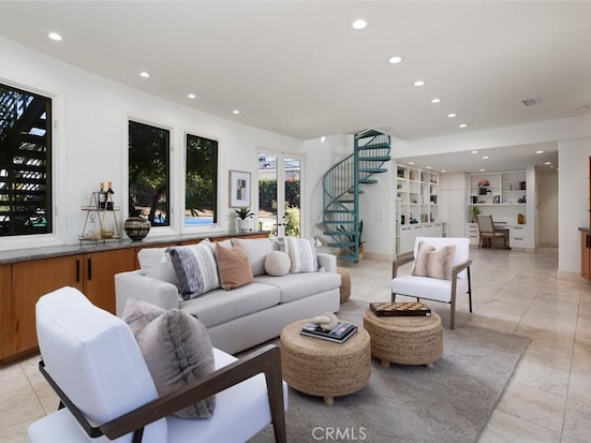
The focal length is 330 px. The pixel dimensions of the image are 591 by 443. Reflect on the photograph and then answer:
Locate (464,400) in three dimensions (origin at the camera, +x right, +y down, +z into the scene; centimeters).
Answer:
(108, 114, 212)

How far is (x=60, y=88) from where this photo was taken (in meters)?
3.57

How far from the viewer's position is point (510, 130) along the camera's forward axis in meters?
6.30

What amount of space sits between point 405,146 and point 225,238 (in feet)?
15.9

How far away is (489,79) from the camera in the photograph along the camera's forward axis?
4.00 m

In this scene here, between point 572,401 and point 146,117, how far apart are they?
5133 millimetres

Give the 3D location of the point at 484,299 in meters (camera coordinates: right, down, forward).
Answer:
(2.52, 1.04, 4.44)

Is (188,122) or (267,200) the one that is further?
(267,200)

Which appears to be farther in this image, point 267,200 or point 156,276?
point 267,200

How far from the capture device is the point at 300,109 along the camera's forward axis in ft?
16.8

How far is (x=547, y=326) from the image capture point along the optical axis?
345 cm

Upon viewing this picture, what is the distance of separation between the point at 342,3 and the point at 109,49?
7.58 ft

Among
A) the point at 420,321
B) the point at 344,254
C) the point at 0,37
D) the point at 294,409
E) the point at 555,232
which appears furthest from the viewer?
the point at 555,232

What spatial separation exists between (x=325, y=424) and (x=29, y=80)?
4050 mm

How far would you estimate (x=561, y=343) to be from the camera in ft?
9.89

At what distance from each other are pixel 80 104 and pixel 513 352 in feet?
16.4

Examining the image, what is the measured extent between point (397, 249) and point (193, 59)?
21.1 ft

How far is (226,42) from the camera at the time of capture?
3.13 meters

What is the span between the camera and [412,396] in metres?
2.17

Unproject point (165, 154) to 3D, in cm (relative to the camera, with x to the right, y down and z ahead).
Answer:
(-188, -97, 486)

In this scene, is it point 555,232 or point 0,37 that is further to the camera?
point 555,232

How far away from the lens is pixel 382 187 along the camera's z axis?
8.08 m

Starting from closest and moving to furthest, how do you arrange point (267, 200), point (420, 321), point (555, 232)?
1. point (420, 321)
2. point (267, 200)
3. point (555, 232)
